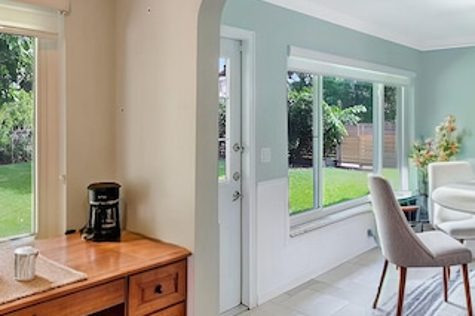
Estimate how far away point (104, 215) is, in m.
2.066
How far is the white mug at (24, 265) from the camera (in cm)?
160.5
